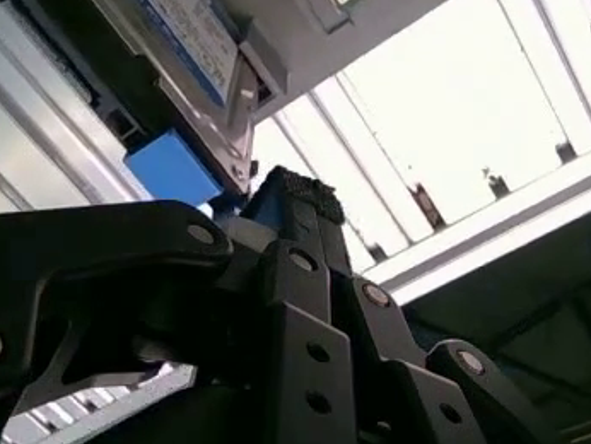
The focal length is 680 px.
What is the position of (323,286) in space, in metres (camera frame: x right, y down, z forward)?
(0.005, 0.012, 0.122)

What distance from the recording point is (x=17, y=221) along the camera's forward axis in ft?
0.306

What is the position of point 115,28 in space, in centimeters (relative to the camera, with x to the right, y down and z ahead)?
(-5.2, -5.6, 19.5)

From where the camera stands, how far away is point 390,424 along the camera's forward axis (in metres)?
0.100

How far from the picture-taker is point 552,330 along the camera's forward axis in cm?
146.5

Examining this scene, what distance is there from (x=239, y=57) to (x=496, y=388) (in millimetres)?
224

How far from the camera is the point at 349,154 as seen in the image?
385 mm

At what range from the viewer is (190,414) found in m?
0.084

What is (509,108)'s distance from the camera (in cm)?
37.4

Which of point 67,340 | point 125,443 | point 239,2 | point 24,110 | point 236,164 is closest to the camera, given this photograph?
point 125,443

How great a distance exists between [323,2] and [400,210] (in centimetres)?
13.3

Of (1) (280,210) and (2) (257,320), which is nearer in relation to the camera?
(2) (257,320)

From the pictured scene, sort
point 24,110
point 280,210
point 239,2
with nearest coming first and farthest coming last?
1. point 280,210
2. point 239,2
3. point 24,110

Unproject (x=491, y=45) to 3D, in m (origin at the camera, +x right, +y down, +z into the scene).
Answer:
(0.100, -0.090, 0.356)

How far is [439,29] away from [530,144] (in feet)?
0.280

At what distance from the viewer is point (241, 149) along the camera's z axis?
239 millimetres

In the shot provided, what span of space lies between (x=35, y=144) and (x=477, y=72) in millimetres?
246

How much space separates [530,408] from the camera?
0.388 ft

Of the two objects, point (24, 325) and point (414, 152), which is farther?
point (414, 152)

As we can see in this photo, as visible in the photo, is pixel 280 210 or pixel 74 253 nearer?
pixel 74 253

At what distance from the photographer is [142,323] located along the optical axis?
107mm

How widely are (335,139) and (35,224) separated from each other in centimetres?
29.5

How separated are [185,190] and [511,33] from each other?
0.715 feet
